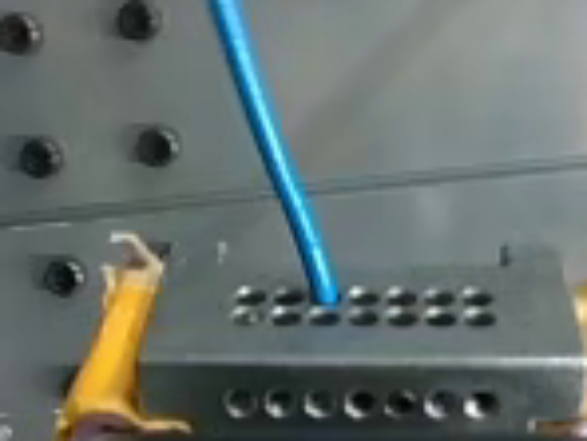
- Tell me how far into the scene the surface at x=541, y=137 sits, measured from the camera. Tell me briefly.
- Somewhere near 0.275m.
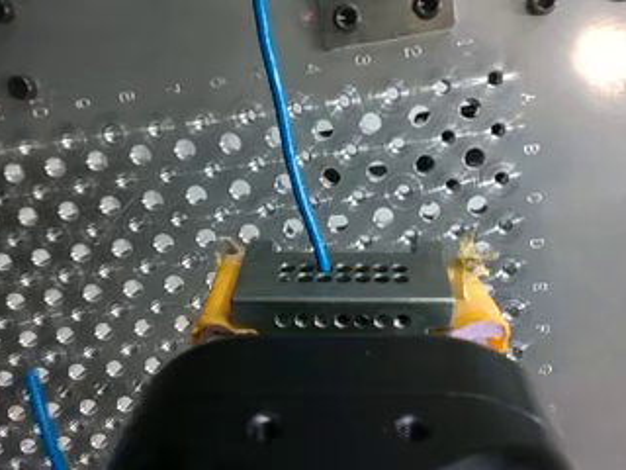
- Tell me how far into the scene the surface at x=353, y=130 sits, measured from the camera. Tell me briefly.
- Somewhere near 0.242m.
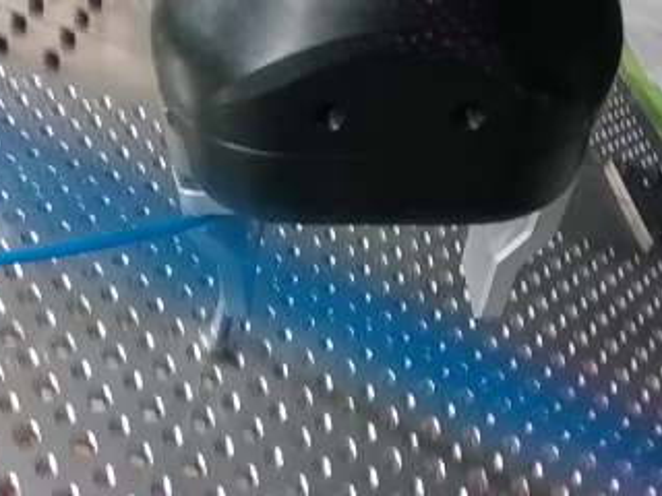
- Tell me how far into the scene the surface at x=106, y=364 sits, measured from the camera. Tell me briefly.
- Somewhere near 0.248m.
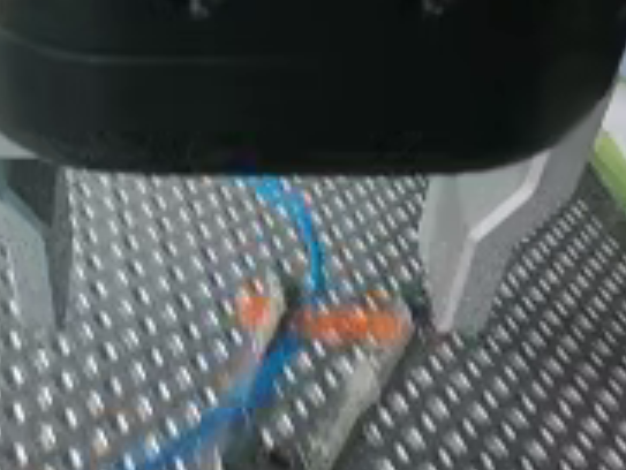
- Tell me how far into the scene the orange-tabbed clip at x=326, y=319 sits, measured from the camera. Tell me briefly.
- Somewhere near 0.499m.
